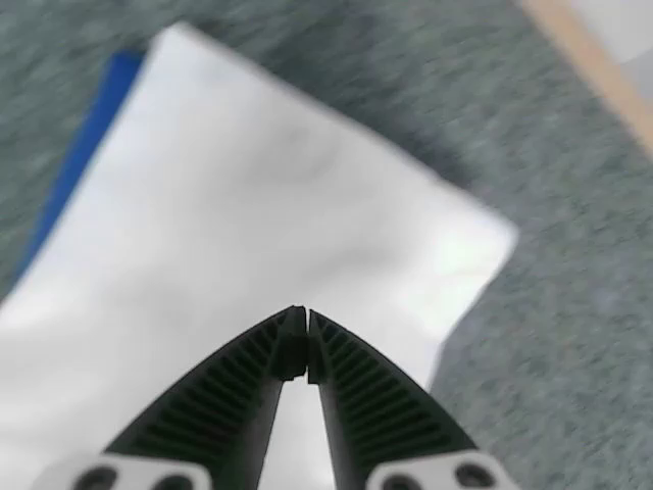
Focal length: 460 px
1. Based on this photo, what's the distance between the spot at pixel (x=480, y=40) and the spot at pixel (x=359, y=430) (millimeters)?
185 mm.
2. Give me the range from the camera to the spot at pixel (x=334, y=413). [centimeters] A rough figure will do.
10 cm.
